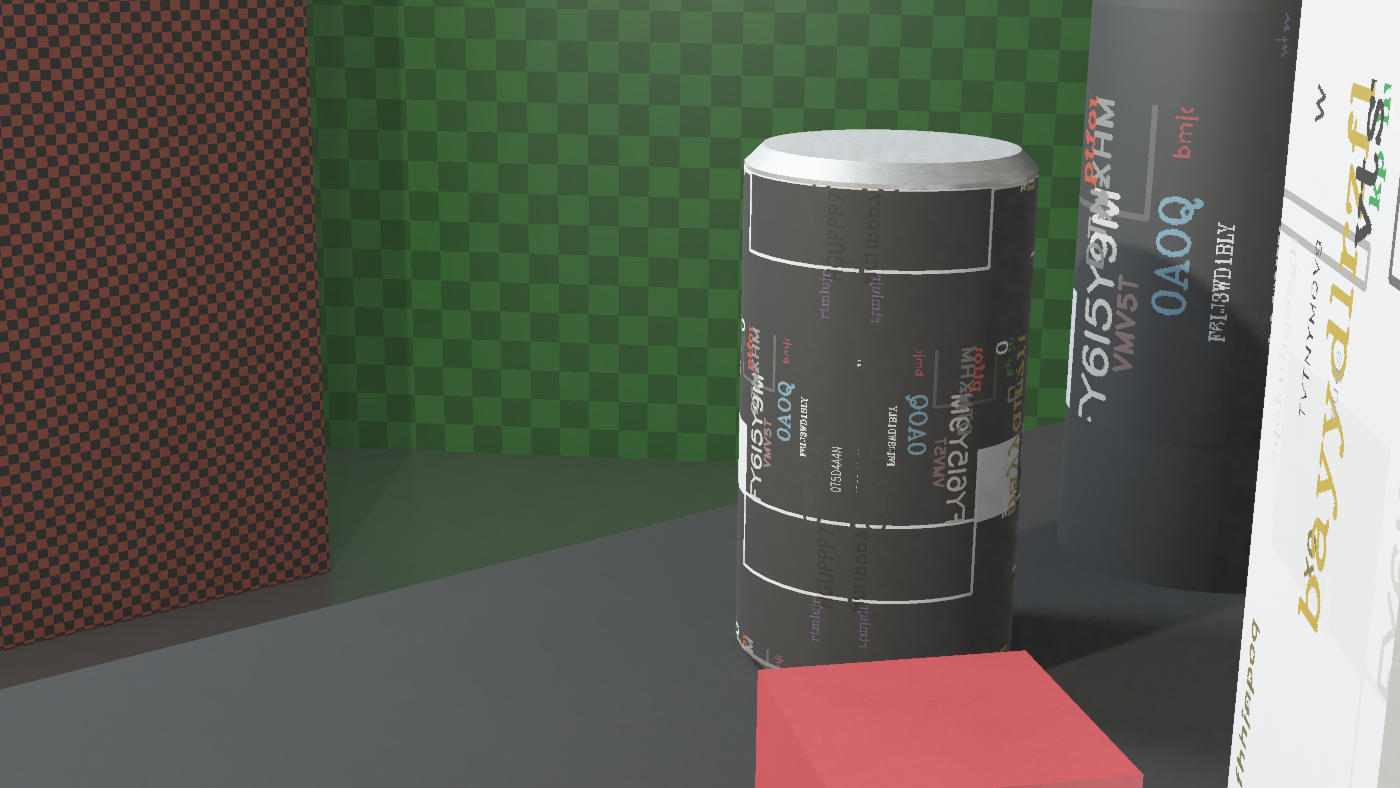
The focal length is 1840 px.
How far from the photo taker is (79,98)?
2.65 m

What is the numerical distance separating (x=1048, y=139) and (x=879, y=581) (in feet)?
10.50

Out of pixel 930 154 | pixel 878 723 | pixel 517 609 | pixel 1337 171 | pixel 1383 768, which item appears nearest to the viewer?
pixel 1383 768

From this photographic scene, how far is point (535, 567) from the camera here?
1.635 ft

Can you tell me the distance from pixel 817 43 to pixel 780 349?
3164mm

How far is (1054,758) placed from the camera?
283 millimetres

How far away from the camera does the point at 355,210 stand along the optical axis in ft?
12.01

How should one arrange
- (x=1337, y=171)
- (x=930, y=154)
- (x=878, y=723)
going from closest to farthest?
(x=1337, y=171) < (x=878, y=723) < (x=930, y=154)

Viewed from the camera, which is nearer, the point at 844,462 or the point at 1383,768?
the point at 1383,768

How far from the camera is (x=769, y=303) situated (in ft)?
1.33

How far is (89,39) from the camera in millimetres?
2644

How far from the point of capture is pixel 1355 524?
230mm

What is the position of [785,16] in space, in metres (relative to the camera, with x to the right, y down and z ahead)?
(0.162, -0.714, 3.487)

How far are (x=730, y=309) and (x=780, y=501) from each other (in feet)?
10.62

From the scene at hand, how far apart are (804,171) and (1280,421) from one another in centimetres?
14.8

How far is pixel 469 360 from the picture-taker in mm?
3719

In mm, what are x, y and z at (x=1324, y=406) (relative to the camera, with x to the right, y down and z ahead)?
(83, 2, 245)

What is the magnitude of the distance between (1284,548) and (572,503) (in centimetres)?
321.6

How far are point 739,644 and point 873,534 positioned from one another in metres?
0.06

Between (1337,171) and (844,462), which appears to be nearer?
(1337,171)

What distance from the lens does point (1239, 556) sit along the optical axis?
0.48 metres

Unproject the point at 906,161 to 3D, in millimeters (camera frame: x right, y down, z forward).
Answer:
(44, -49, 389)
